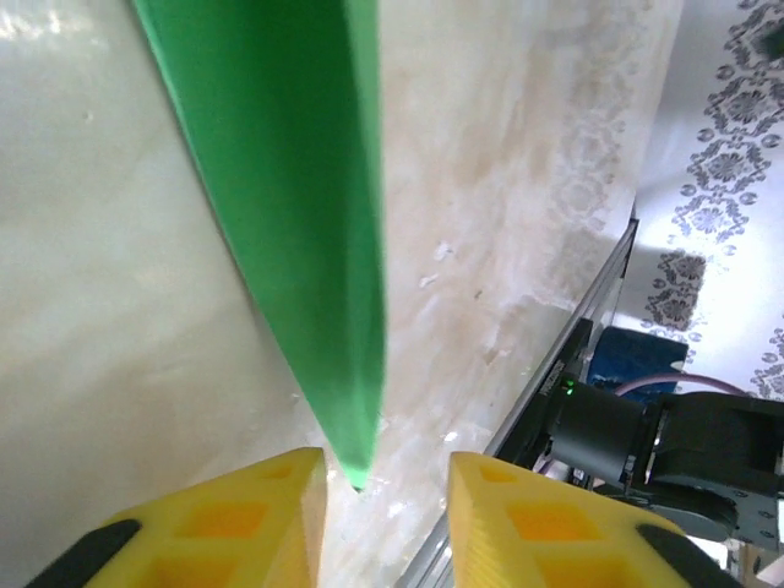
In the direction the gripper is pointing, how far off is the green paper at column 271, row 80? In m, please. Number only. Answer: 0.009
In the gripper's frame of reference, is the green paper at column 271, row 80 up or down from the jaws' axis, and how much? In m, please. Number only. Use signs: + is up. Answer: 0.070
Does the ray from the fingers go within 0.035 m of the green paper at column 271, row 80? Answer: No.
